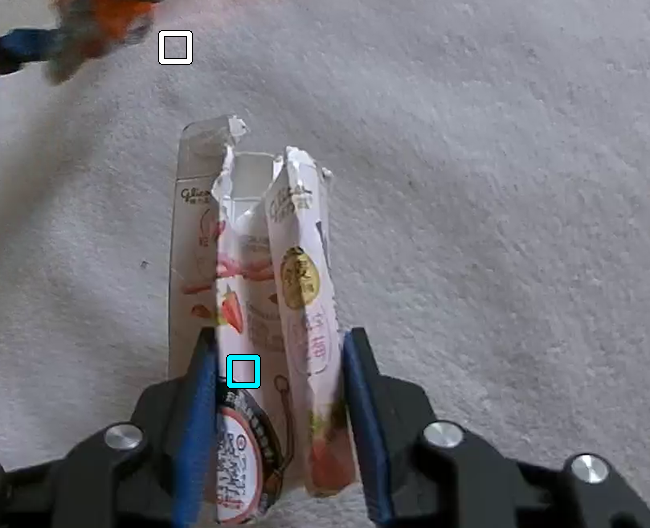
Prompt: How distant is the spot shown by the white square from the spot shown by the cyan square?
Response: 21.9 cm.

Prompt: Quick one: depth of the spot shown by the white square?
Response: 25.5 cm.

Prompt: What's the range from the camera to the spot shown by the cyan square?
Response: 10.8 cm.

